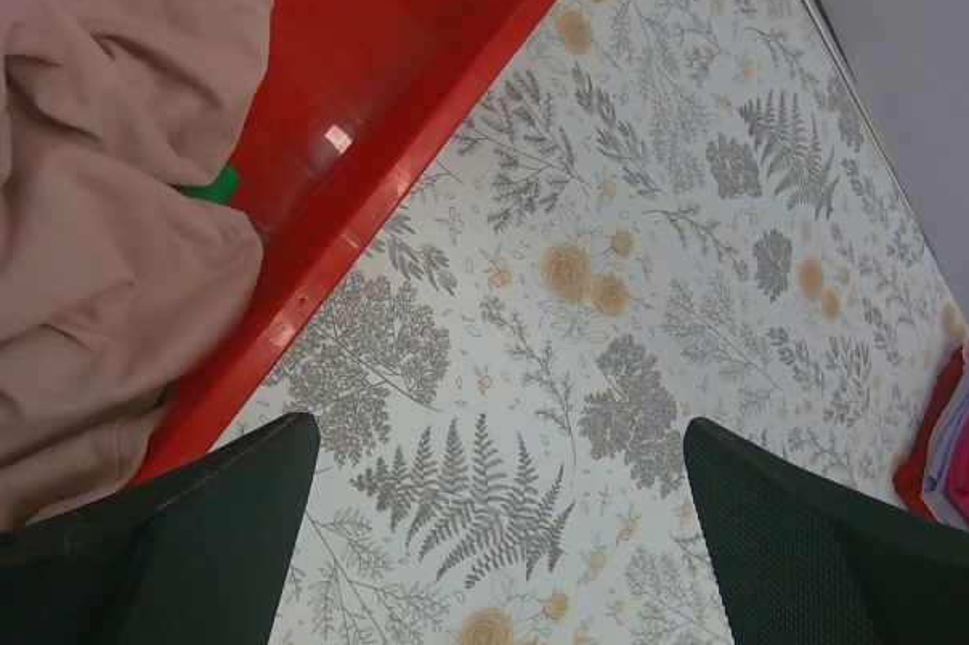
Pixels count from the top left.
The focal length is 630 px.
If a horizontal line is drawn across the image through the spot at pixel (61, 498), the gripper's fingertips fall above it.
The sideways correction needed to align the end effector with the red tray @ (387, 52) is 62 millimeters left.
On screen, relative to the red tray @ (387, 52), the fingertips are lower.
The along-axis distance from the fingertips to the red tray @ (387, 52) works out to 261 millimeters.
